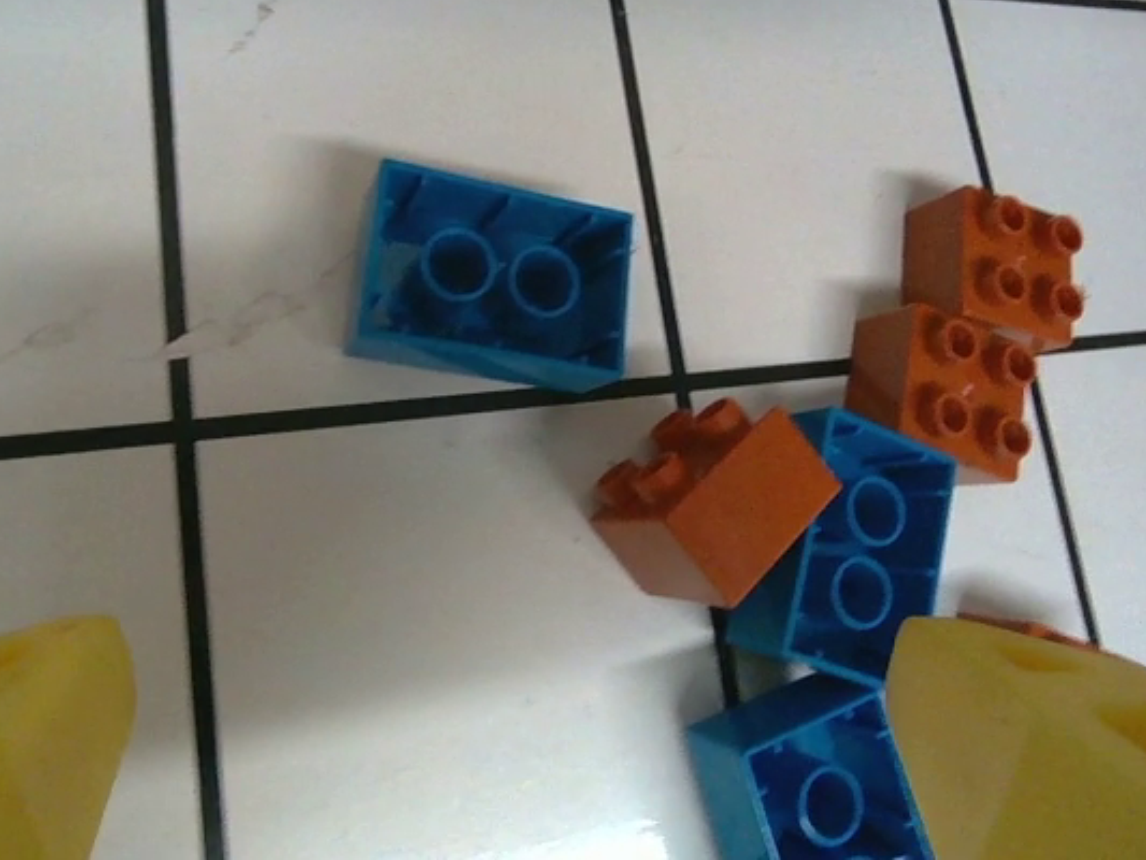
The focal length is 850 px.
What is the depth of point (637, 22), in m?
0.20
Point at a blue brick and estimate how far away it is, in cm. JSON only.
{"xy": [796, 768], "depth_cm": 15.3}
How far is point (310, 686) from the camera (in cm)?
14.8
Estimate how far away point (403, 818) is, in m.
0.15
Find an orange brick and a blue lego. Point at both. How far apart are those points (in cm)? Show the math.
Orange brick: pixel (697, 521), depth ≈ 14.3 cm
Blue lego: pixel (491, 280), depth ≈ 14.9 cm
Difference across the image ≈ 5.4 cm
Depth difference = 14.9 - 14.3 = 0.6 cm
Straight-line distance = sqrt(difference across the image^2 + depth difference^2) = sqrt(5.4^2 + 0.6^2) = 5.4 cm
